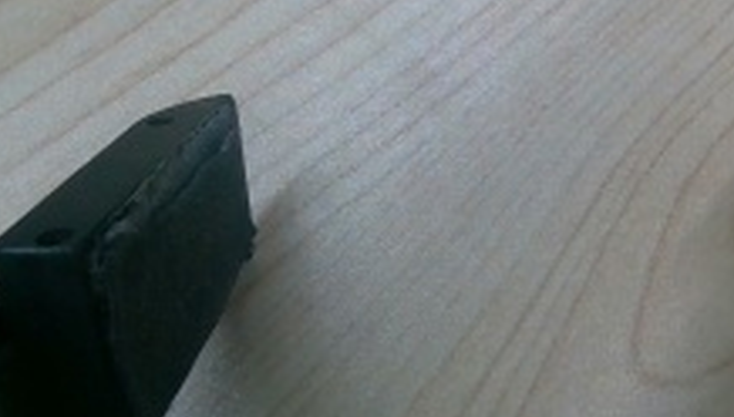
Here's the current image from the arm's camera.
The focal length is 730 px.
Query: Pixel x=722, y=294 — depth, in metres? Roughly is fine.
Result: About 0.10 m.
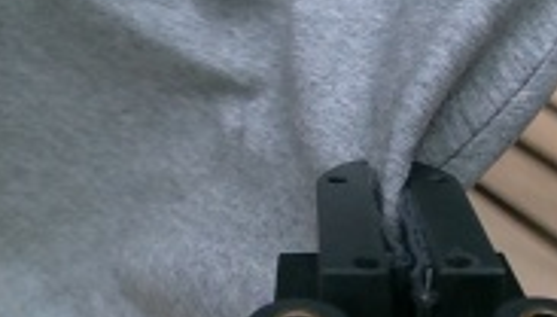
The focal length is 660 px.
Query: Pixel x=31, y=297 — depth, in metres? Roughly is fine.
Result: About 0.23 m.
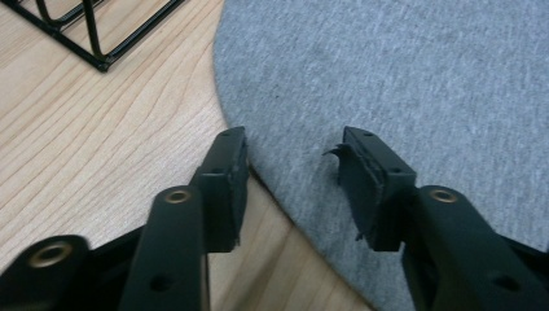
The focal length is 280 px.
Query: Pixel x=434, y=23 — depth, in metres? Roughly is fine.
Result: About 0.14 m.
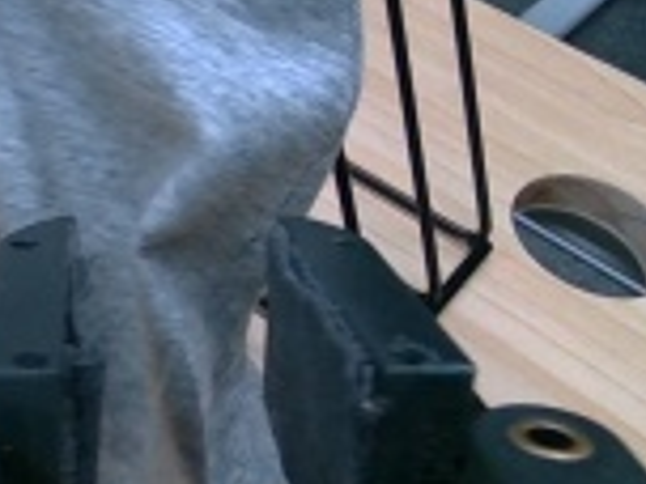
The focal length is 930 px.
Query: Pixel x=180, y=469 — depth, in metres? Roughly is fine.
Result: About 0.13 m.
